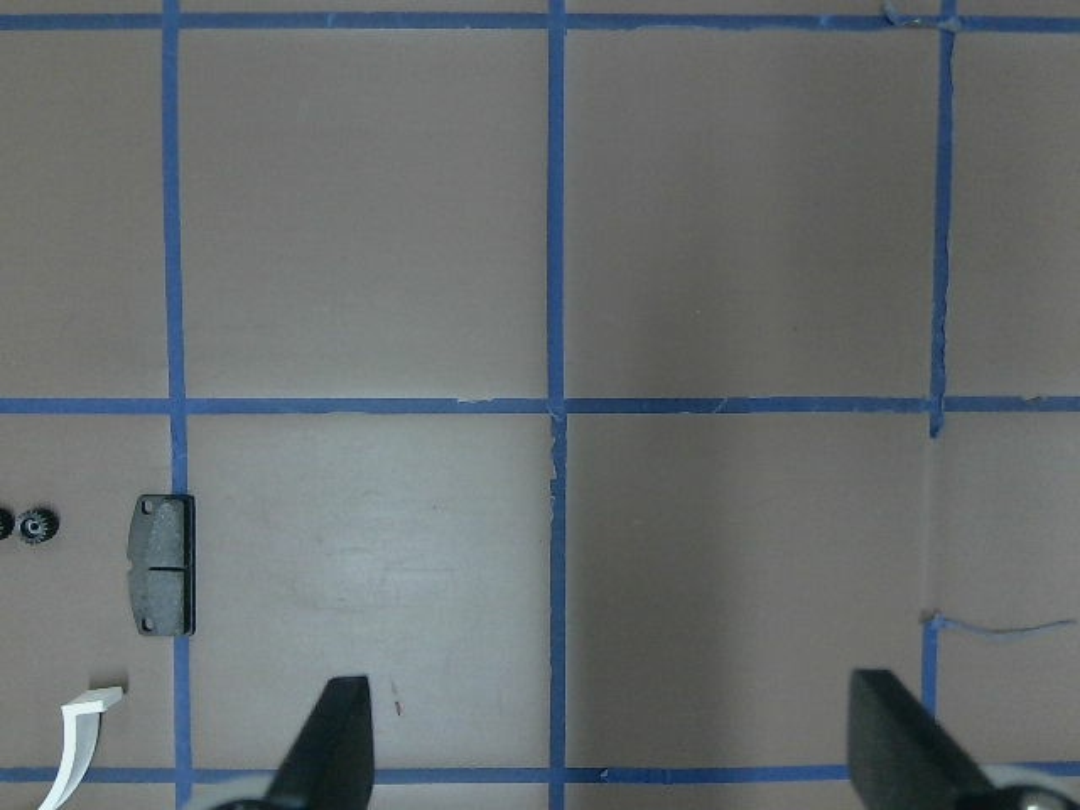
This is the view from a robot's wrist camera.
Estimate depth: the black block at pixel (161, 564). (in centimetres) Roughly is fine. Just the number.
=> 49
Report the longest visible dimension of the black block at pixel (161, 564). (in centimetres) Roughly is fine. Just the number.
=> 9
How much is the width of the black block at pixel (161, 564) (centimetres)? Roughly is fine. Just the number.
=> 4
